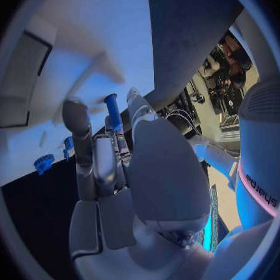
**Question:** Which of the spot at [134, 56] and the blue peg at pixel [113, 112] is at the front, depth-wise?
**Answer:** the spot at [134, 56]

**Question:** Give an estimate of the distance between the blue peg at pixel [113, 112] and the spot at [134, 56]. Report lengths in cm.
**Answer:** 6.6 cm

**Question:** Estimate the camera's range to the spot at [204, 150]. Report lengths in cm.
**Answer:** 39.1 cm

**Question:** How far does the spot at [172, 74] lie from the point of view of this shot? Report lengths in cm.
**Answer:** 18.4 cm

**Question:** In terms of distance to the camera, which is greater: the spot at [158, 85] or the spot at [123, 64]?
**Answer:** the spot at [158, 85]

